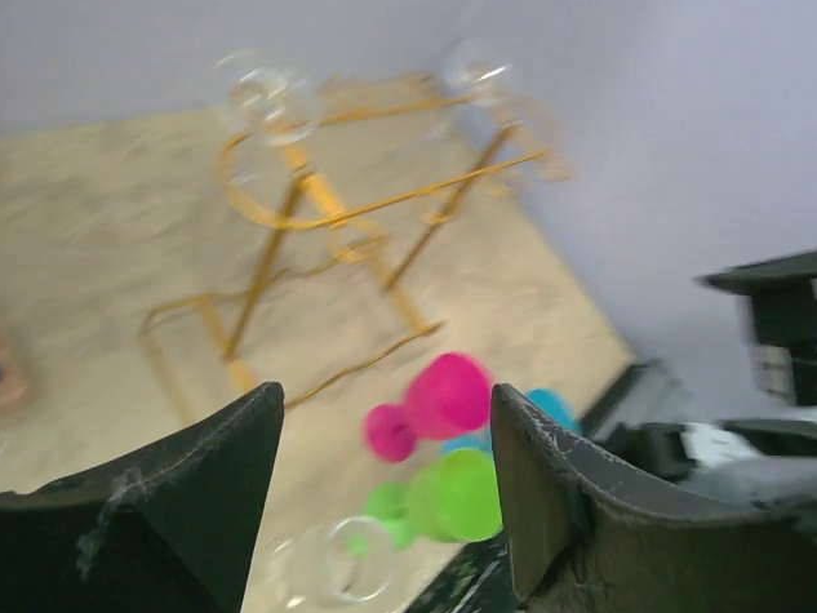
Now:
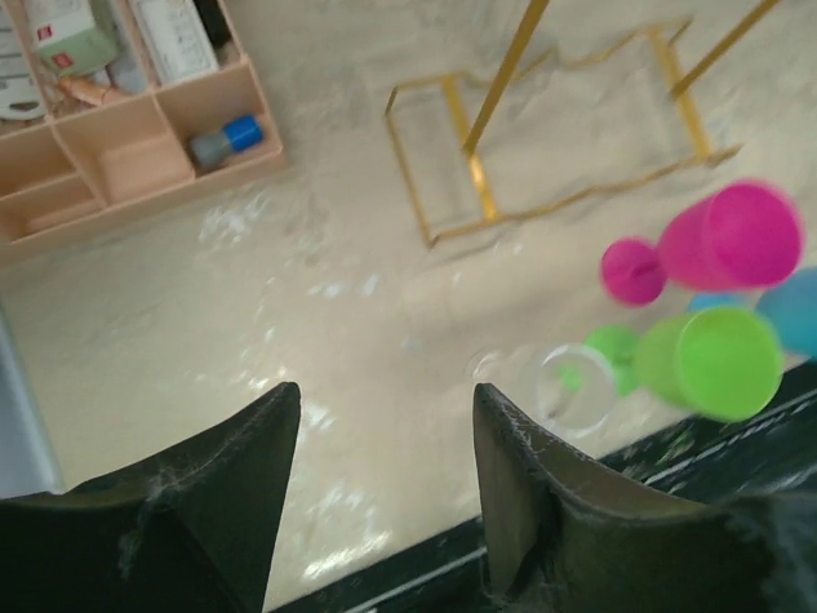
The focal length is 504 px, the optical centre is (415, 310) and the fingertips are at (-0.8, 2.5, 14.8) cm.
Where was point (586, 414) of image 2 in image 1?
[375, 578]
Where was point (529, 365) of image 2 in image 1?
[319, 542]
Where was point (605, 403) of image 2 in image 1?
[388, 562]
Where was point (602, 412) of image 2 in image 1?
[386, 572]
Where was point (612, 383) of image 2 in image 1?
[390, 542]
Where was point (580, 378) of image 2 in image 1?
[364, 545]
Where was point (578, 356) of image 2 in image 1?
[360, 524]
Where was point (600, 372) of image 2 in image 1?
[379, 534]
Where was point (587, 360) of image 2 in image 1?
[367, 526]
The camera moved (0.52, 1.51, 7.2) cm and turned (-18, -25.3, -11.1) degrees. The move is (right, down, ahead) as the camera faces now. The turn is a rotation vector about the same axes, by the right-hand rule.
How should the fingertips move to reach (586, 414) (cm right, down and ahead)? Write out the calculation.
Same point in image 1: (375, 578)
Lens distortion: small, but the parallax is too slight for a reliable depth
Depth by eye ≈ 34.9 cm
Right of the camera = (x − centre x) × depth ÷ focal length = (586 − 415) × 34.9 ÷ 504 = 11.8 cm
Down from the camera = (y − centre y) × depth ÷ focal length = (414 − 310) × 34.9 ÷ 504 = 7.2 cm
Offset = (right, down, depth) − fingertips = (11.8, 7.2, 34.9) − (-0.8, 2.5, 14.8) = (12.6, 4.7, 20.1) cm
Between the fingers? no
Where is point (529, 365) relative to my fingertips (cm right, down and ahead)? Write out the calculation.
Same point in image 1: (319, 542)
Lens distortion: small, but the parallax is too slight for a reliable depth
Depth by eye ≈ 36.6 cm
Right of the camera = (x − centre x) × depth ÷ focal length = (529 − 415) × 36.6 ÷ 504 = 8.3 cm
Down from the camera = (y − centre y) × depth ÷ focal length = (365 − 310) × 36.6 ÷ 504 = 4.0 cm
Offset = (right, down, depth) − fingertips = (8.3, 4.0, 36.6) − (-0.8, 2.5, 14.8) = (9.1, 1.5, 21.8) cm
Between the fingers? no
